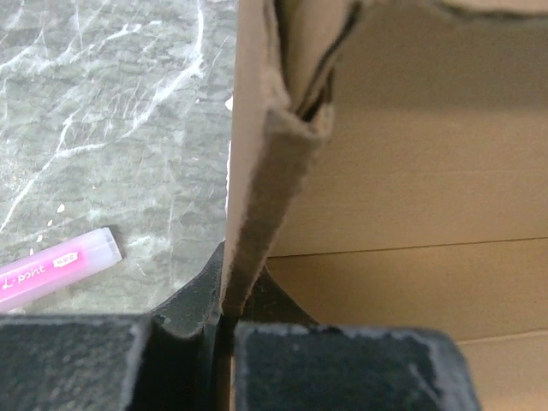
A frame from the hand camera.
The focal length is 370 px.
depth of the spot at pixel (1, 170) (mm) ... 213
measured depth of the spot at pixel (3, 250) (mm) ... 201
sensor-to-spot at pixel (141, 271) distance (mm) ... 220
